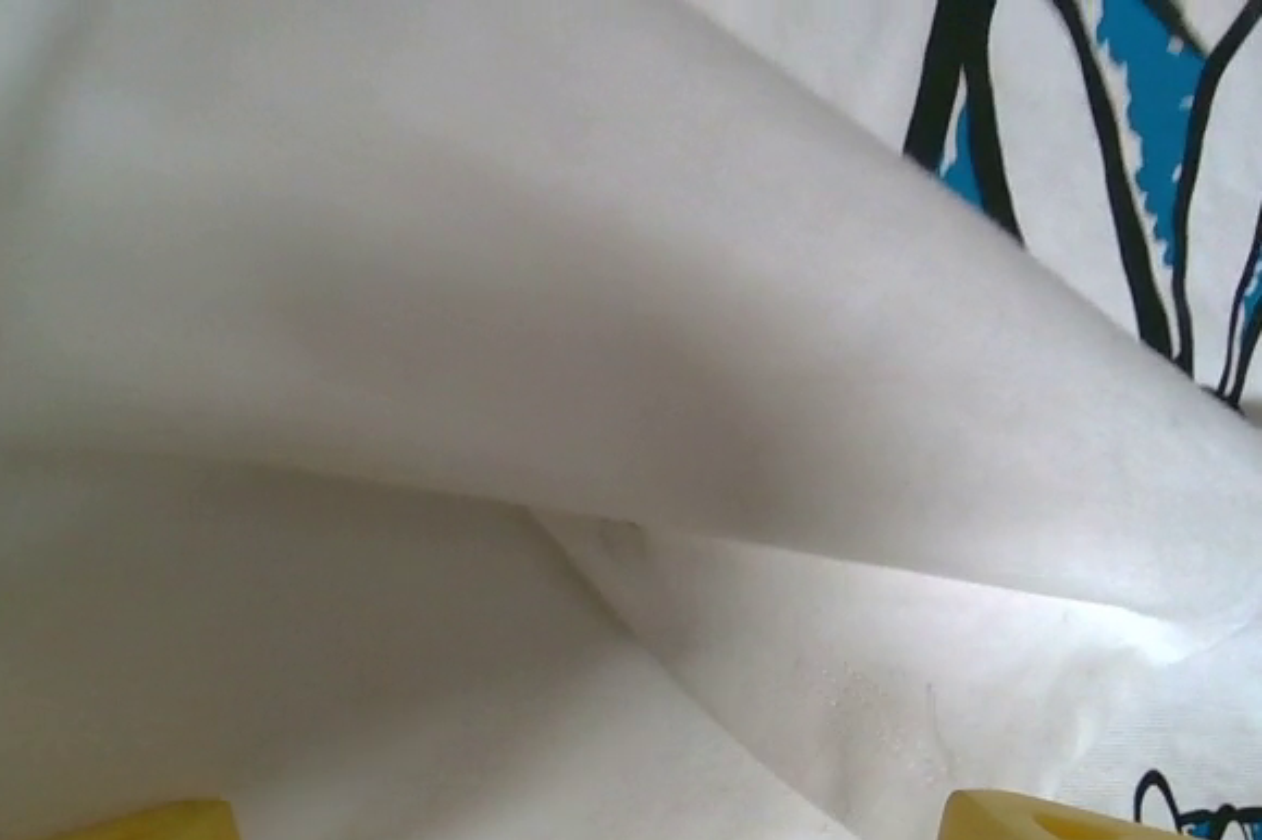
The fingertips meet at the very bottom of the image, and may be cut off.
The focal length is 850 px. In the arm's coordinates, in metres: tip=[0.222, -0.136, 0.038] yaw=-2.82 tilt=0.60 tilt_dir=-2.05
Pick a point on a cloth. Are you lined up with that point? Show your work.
Cloth: at (573, 266)
Where the gripper would land if it went straight down: (501, 762)
Offset right in the image ≈ 0.011 m
Offset up in the image ≈ 0.069 m
Image right, in the arm's axes = (cos(yaw), sin(yaw)) = (cos(-2.82), sin(-2.82)) = (-0.949, -0.316)
Image up, in the arm's axes = (-sin(yaw), cos(yaw)) = (0.316, -0.949)
Move = offset right × image right + offset up × image up = 0.011 × (-0.949, -0.316) + 0.069 × (0.316, -0.949) = (0.011, -0.069) m
New position = tip + move = (0.222, -0.136) + (0.011, -0.069) = (0.233, -0.205) m
Distance to move = √(0.011² + (-0.069)²) = 0.070 m
Lined up (within 0.02 m)? 0.070 ≥ 0.02, so no
